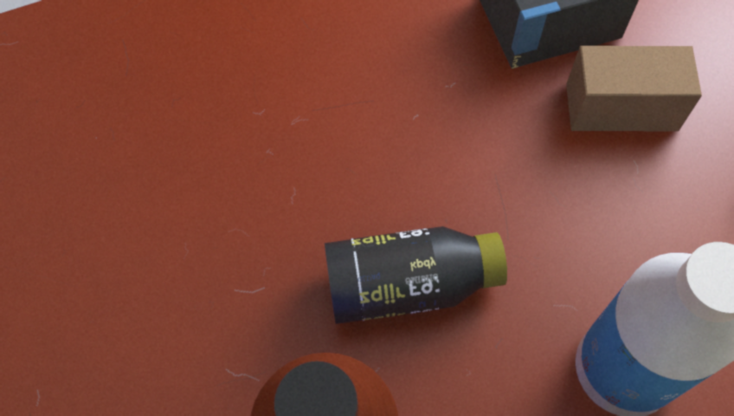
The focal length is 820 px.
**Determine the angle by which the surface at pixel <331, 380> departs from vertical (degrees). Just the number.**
90

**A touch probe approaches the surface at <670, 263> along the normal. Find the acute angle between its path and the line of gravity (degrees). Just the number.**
62

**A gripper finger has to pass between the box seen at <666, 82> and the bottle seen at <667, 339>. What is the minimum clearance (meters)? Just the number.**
0.123

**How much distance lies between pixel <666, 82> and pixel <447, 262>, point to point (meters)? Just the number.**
0.177

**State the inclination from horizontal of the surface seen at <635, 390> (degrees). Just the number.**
90

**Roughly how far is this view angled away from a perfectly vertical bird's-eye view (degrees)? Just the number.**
25

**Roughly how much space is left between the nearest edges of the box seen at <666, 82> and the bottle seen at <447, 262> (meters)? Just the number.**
0.099

